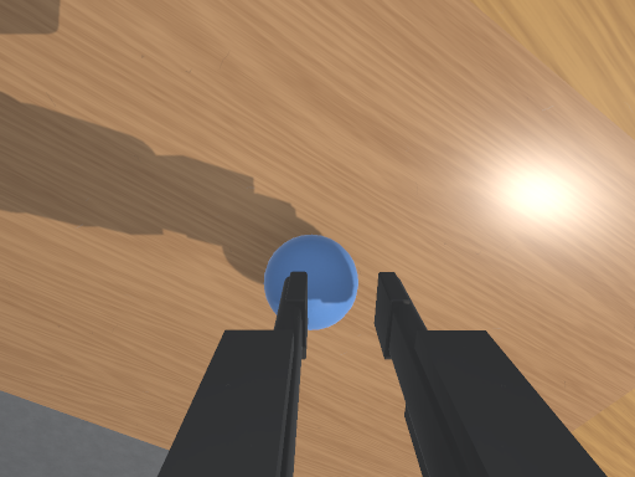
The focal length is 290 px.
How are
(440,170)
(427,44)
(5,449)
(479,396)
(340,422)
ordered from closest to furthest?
(479,396)
(427,44)
(440,170)
(340,422)
(5,449)

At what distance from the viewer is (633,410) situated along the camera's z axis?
22.0 centimetres

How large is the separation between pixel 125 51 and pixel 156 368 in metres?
0.198

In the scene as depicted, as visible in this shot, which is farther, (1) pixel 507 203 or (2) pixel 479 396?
(1) pixel 507 203

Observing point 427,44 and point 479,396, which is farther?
point 427,44

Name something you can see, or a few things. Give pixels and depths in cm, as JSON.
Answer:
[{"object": "ball", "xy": [324, 277], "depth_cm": 12.7}]

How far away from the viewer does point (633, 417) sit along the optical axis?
223 millimetres

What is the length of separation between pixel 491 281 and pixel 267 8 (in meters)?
0.189

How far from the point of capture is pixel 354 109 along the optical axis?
5.53 inches

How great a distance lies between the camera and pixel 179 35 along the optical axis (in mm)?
129

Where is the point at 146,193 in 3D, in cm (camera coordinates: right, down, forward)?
(-9.4, -2.5, 15.8)

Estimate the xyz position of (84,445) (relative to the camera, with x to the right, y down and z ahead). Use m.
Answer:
(-1.297, 1.152, 1.591)

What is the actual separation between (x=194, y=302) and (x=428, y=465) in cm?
16.0

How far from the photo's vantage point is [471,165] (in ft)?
0.493

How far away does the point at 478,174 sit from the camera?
0.152m

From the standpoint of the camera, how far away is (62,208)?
0.161 m

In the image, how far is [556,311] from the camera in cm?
18.5

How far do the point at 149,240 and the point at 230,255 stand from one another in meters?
0.048
